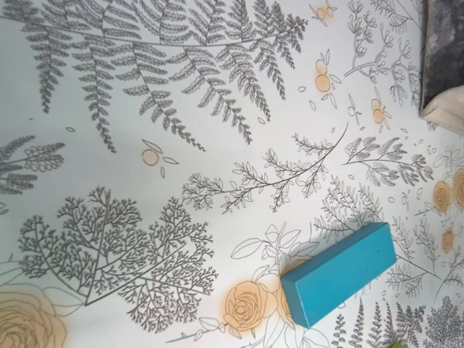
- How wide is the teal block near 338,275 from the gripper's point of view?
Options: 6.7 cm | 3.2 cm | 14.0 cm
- 3.2 cm
